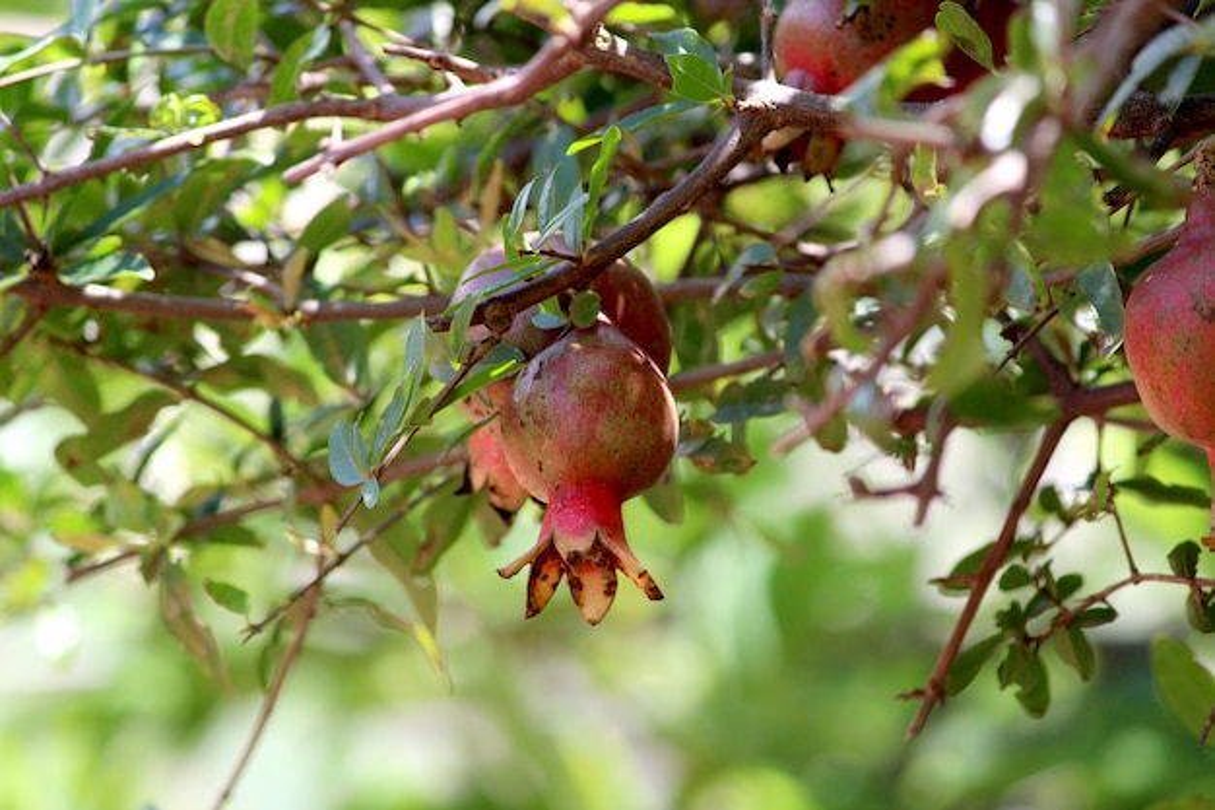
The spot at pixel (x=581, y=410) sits 0.83 metres from the camera.
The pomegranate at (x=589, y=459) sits 0.83 metres from the camera.
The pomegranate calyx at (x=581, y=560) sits 0.84 metres from the camera.
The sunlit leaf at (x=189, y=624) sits 1.12 metres from the camera.
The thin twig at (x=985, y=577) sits 1.03 metres from the camera.
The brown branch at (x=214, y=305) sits 1.07 metres from the camera.
